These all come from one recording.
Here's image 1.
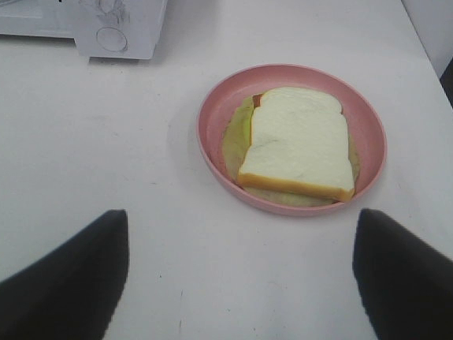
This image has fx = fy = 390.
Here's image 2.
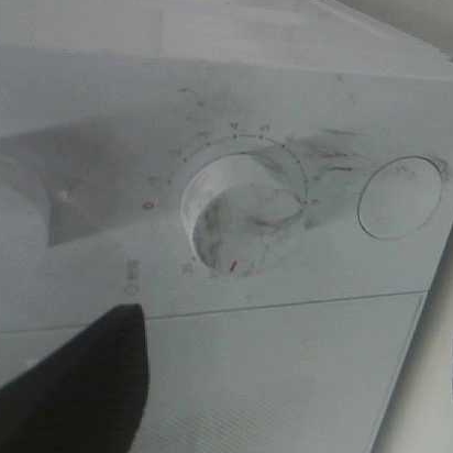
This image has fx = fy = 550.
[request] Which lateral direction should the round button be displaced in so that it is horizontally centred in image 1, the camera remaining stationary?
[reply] right
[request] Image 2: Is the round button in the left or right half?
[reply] right
